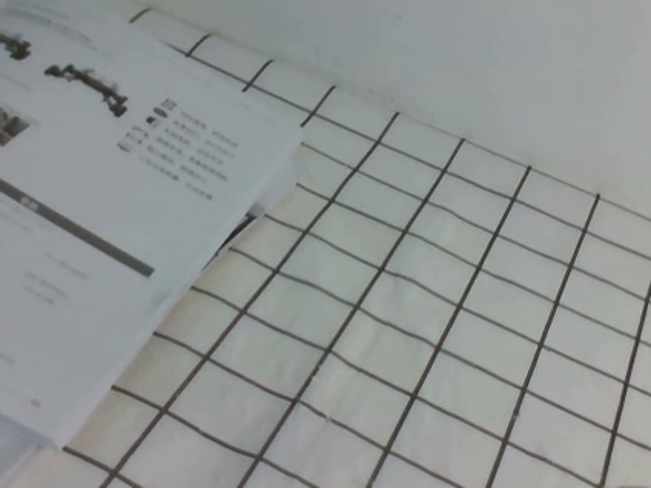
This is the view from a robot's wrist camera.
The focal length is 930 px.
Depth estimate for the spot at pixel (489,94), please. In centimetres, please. Close to 59.7 centimeters.
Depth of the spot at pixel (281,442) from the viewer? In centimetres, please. It's roughly 40.5 centimeters from the lens.
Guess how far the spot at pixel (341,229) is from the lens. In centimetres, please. It's 52.5 centimeters away.
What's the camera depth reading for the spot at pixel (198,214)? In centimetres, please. Estimated at 48.1 centimeters.
